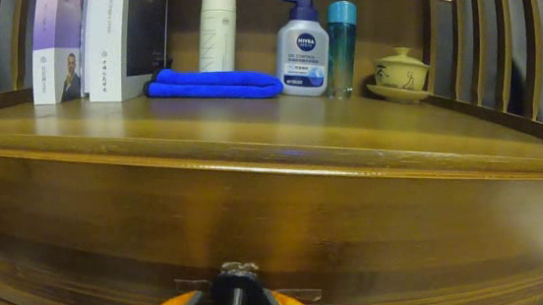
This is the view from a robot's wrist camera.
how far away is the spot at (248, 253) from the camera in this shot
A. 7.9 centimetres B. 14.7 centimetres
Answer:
B
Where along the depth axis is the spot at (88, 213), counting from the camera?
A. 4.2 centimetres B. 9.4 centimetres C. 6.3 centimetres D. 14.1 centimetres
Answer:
D
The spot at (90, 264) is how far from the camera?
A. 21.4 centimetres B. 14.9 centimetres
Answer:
B
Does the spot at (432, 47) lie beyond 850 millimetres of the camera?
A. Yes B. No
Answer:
B
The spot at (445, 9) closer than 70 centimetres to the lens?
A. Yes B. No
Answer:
A
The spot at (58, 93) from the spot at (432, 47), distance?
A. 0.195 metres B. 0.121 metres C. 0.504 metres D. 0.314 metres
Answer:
C
